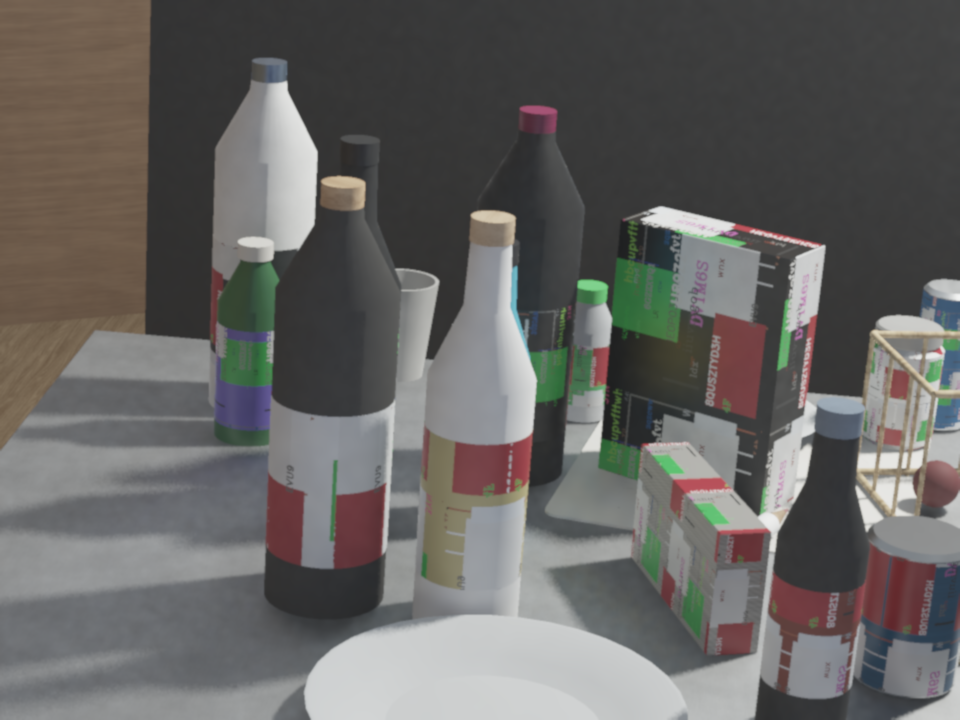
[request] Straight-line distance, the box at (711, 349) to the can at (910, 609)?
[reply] 0.4 meters
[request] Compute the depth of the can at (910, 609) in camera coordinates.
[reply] 1.5 meters
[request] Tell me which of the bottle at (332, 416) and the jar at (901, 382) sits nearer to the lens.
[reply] the bottle
